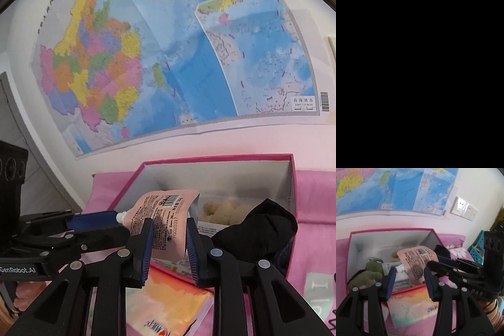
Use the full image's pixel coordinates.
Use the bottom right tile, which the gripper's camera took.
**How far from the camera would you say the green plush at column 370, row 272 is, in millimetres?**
Maybe 147 millimetres.

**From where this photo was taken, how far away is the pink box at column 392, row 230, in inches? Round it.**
It's about 9 inches away.

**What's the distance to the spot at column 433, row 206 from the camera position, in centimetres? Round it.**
Roughly 26 centimetres from the viewpoint.

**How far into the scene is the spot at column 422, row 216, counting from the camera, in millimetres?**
Close to 278 millimetres.

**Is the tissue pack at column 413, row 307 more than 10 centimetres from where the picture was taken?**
yes

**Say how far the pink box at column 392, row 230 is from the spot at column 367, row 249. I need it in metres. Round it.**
I get 0.12 metres.

